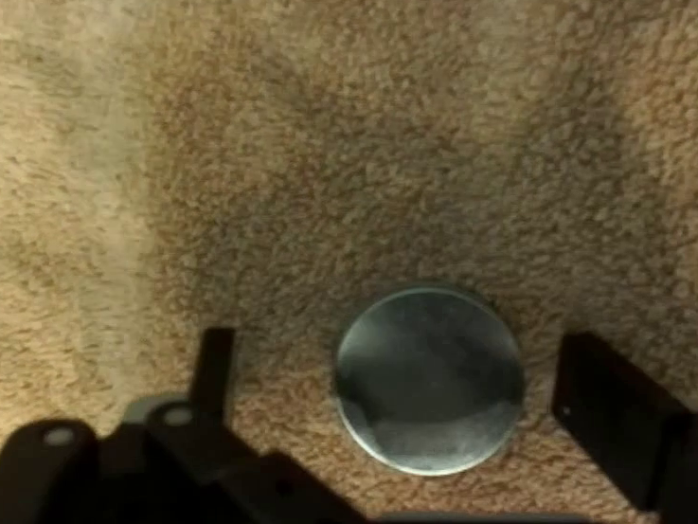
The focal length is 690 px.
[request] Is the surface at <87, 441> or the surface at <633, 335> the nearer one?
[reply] the surface at <87, 441>
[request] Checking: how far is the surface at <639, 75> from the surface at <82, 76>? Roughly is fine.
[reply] ~13 cm
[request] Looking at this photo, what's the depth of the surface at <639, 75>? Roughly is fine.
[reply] ~16 cm
